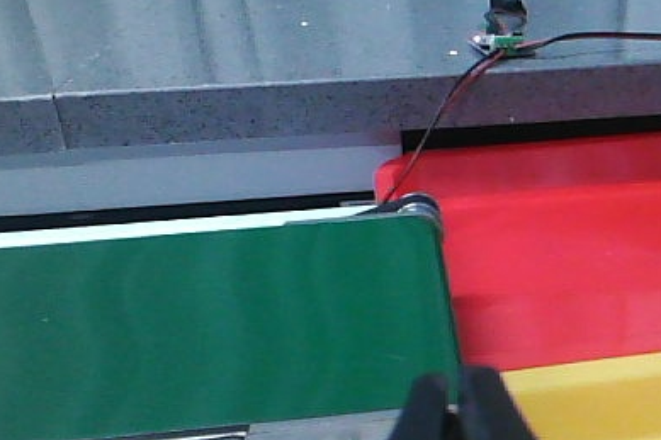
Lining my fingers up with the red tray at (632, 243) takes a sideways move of 11 cm to the right.
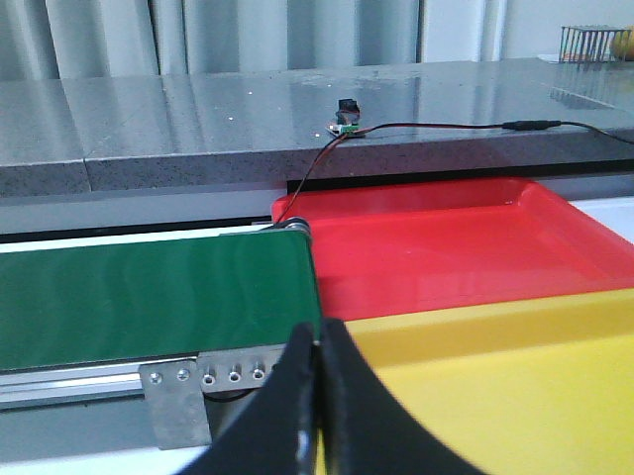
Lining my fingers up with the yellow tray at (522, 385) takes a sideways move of 14 cm to the right.
